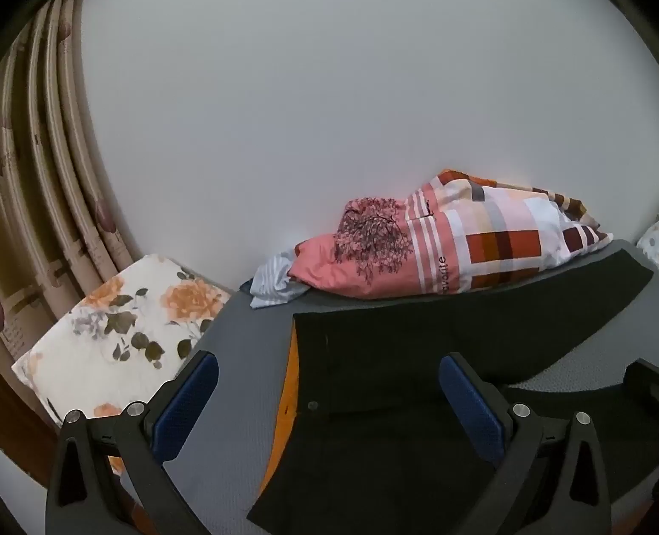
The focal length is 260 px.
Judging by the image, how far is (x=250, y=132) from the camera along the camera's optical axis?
542 mm

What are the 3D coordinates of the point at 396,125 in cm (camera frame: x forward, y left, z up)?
(49.3, -14.3, 30.5)

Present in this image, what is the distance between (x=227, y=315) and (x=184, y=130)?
50.5cm

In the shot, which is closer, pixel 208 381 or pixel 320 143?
pixel 208 381

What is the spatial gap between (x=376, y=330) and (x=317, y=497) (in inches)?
10.78

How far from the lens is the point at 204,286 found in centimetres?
71.8

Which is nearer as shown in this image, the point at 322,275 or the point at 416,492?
the point at 416,492

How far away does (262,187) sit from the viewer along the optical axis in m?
0.612

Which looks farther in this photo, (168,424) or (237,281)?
(237,281)

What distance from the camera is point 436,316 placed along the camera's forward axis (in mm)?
410

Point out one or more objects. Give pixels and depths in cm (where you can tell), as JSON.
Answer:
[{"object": "floral cushion", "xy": [113, 329], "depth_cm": 45.3}, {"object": "curtain", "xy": [37, 180]}]

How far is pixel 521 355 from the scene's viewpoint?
0.285m

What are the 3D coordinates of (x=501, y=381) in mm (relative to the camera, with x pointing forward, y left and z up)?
(266, -225, -147)

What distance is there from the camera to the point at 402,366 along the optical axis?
0.336 meters

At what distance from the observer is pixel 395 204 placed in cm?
57.2

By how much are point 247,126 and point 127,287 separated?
21.01 inches

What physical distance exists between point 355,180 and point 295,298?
0.304m

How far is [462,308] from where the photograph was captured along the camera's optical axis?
0.407 metres
